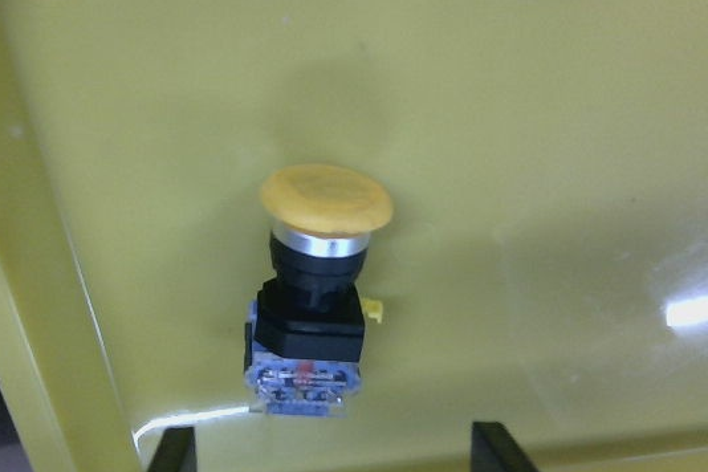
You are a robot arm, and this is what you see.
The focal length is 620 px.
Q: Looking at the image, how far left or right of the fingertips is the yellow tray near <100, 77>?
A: Best guess: 67 mm to the left.
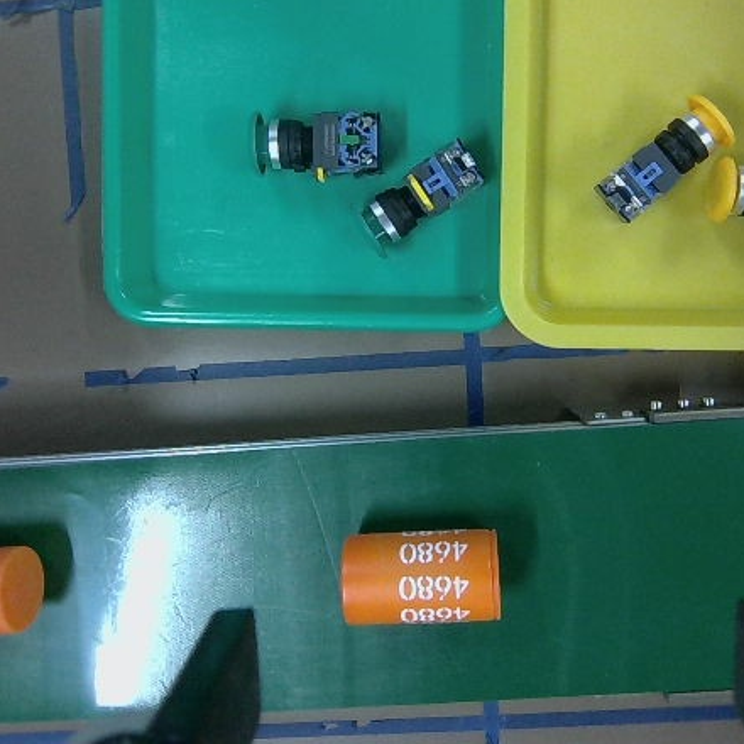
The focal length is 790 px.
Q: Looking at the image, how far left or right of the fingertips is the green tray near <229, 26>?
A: Best guess: 140 mm to the left.
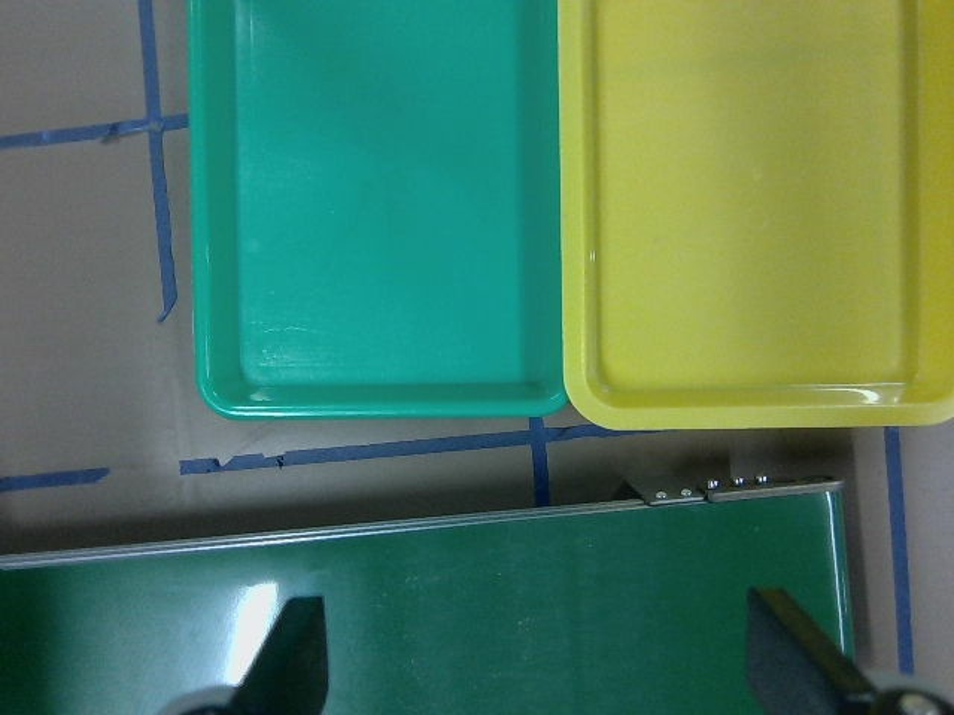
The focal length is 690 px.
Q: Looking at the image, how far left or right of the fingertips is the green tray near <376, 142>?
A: Best guess: 83 mm to the left.
